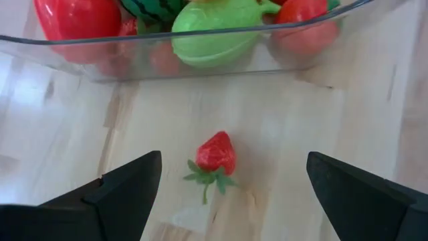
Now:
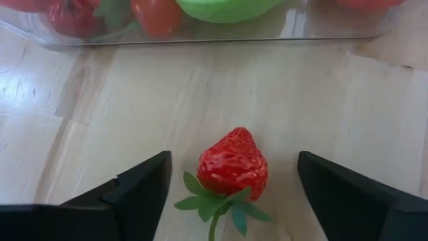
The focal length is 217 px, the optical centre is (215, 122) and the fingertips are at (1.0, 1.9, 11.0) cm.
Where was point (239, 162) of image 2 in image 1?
[218, 153]
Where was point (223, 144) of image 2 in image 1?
[209, 143]
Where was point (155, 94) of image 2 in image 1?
[167, 110]
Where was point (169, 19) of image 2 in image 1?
[174, 65]
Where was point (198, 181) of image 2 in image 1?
[196, 164]
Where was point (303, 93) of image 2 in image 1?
[263, 106]
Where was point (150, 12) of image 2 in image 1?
[161, 62]
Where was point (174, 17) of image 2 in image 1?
[177, 64]
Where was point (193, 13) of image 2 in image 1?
[189, 62]
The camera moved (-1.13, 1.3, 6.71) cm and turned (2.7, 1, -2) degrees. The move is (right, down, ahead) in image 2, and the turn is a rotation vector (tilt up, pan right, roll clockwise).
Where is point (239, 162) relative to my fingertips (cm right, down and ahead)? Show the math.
Same point in image 1: (218, 153)
Lens distortion: small
Corrected for the turn = (218, 153) rotated by (-2.7, -1, 2) degrees = (213, 164)
Shift in x = 213 - 239 = -26 px
Pixels from centre = 213 - 215 = -2 px
Depth = (focal length * move right - pixels from centre * move ahead) / shift = (217 * (-1.13) - (-2) * 6.71) / (-26) = (-245.21 - (-13.42)) / (-26) = -231.79 / (-26) = 8.9 cm
Right of the camera = (x - centre x) * depth / focal length = (239 - 215) * 8.9 / 217 = 1.0 cm
Down from the camera = (y - centre y) * depth / focal length = (162 - 122) * 8.9 / 217 = 1.6 cm
Offset = (right, down, depth) - fingertips = (1.0, 1.6, 8.9) - (1.0, 1.9, 11.0) = (0.0, -0.3, -2.1) cm
Between the fingers? yes
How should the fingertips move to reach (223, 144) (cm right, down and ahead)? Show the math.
Same point in image 1: (209, 143)
Lens distortion: small
Corrected for the turn = (209, 143) rotated by (-2.7, -1, 2) degrees = (204, 153)
Shift in x = 204 - 223 = -19 px
Pixels from centre = 204 - 215 = -11 px
Depth = (focal length * move right - pixels from centre * move ahead) / shift = (217 * (-1.13) - (-11) * 6.71) / (-19) = (-245.21 - (-73.81)) / (-19) = -171.4 / (-19) = 9.0 cm
Right of the camera = (x - centre x) * depth / focal length = (223 - 215) * 9.0 / 217 = 0.3 cm
Down from the camera = (y - centre y) * depth / focal length = (144 - 122) * 9.0 / 217 = 0.9 cm
Offset = (right, down, depth) - fingertips = (0.3, 0.9, 9.0) - (1.0, 1.9, 11.0) = (-0.7, -1.0, -2.0) cm
Between the fingers? maybe
